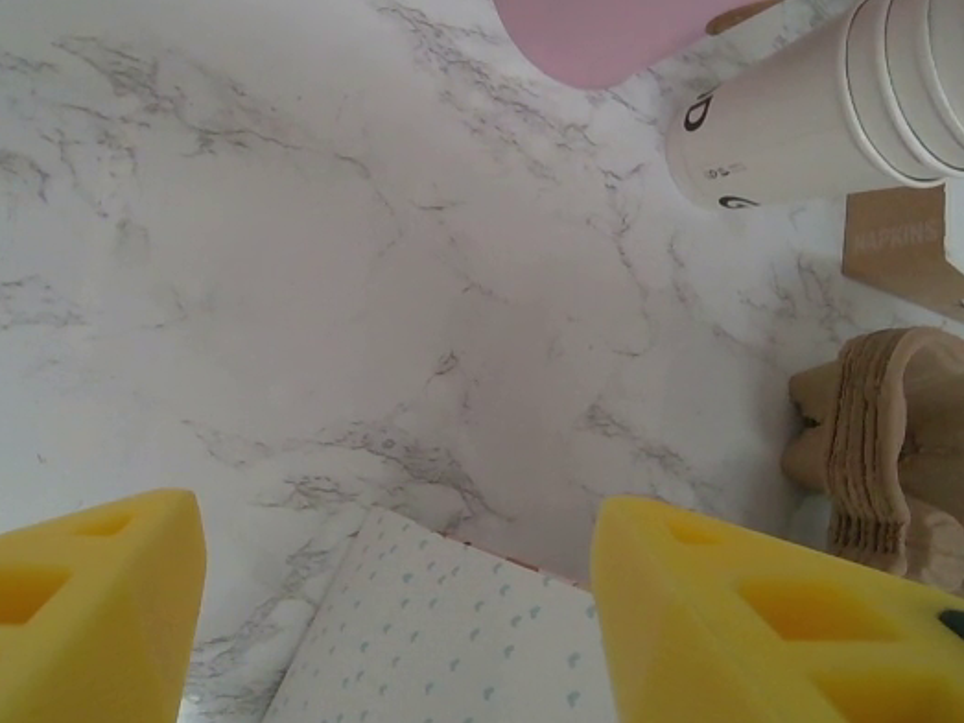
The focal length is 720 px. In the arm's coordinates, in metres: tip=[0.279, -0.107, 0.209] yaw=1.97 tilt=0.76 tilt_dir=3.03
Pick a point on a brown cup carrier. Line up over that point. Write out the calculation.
Brown cup carrier: pixel (894, 438)
Where the gripper would land: (180, 447)
Offset right in the image ~ 0.314 m
Offset up in the image ~ 0.005 m
Image right, in the arm's axes = (cos(yaw), sin(yaw)) = (cos(1.97), sin(1.97)) = (-0.389, 0.921)
Image up, in the arm's axes = (-sin(yaw), cos(yaw)) = (-0.921, -0.389)
Move = offset right * image right + offset up * image up = 0.314 * (-0.389, 0.921) + 0.005 * (-0.921, -0.389) = (-0.127, 0.287) m
Goal = tip + move = (0.279, -0.107) + (-0.127, 0.287) = (0.152, 0.180) m
Distance to move = sqrt((-0.127)**2 + 0.287**2) = 0.314 m
Already lined up (within 0.02 m)? 0.314 >= 0.02, so no
